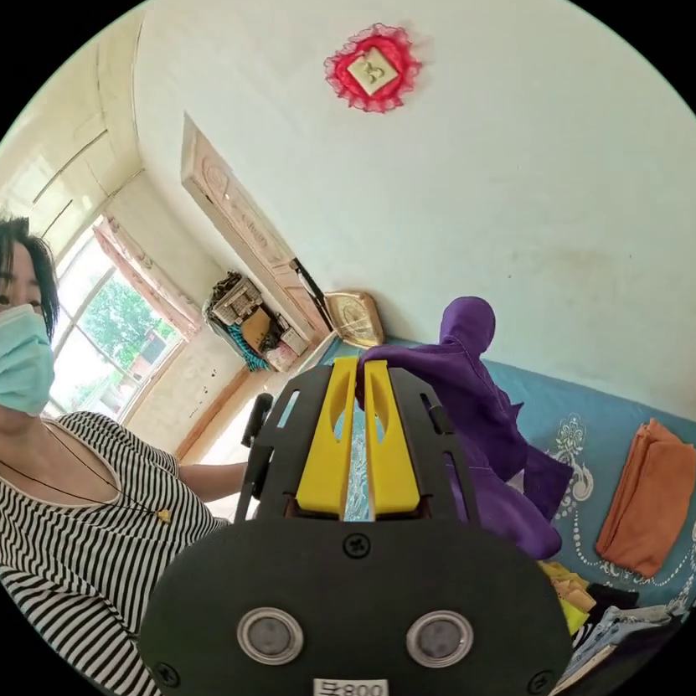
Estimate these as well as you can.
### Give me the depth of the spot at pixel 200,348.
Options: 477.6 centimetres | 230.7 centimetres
230.7 centimetres

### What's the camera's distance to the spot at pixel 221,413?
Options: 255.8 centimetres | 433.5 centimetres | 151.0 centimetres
255.8 centimetres

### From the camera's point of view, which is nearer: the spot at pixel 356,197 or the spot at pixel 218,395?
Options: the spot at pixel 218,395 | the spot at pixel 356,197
the spot at pixel 356,197

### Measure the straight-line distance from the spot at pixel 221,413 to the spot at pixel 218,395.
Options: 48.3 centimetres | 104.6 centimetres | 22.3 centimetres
22.3 centimetres

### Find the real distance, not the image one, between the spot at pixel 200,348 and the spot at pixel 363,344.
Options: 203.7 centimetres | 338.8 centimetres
203.7 centimetres

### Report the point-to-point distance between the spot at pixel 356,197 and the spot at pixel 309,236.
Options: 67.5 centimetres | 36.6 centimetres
36.6 centimetres

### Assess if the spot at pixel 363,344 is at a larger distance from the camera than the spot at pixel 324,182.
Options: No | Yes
Yes

